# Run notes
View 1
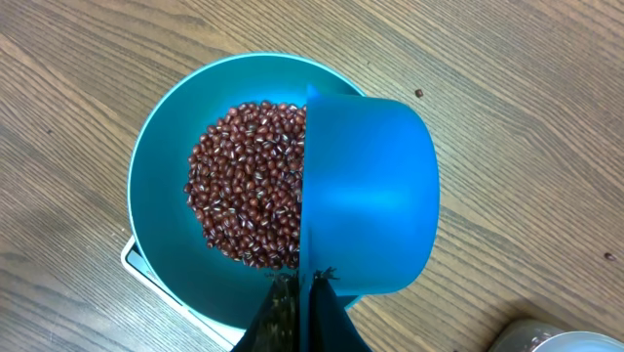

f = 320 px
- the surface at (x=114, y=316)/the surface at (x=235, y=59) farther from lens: The surface at (x=114, y=316).
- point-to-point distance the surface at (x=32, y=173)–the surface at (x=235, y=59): 25.9 centimeters.
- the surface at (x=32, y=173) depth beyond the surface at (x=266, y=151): 6.9 centimeters.
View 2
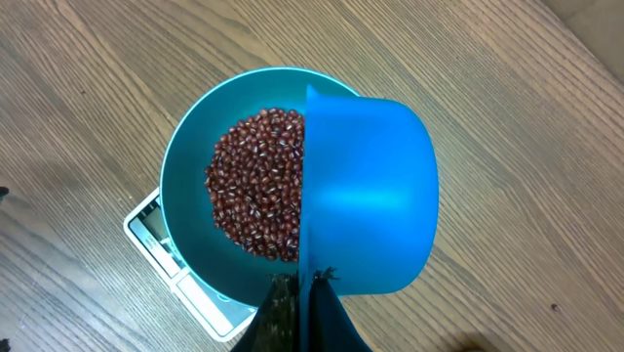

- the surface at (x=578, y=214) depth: 31.9 centimeters.
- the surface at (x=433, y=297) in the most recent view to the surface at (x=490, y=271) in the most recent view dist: 6.3 centimeters.
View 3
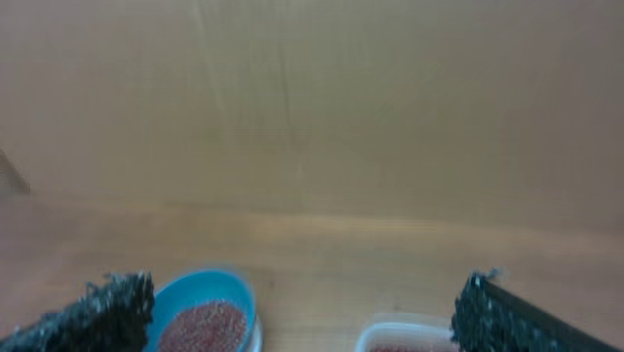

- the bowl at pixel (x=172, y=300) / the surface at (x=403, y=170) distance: 46.0 centimeters.
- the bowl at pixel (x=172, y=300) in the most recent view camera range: 48.0 centimeters.
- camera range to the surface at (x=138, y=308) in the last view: 8.6 centimeters.
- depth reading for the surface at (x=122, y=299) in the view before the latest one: 31.0 centimeters.
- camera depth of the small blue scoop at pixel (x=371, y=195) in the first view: 10.6 centimeters.
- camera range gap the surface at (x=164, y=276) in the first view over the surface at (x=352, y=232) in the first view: 8.7 centimeters.
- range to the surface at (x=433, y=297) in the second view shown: 31.4 centimeters.
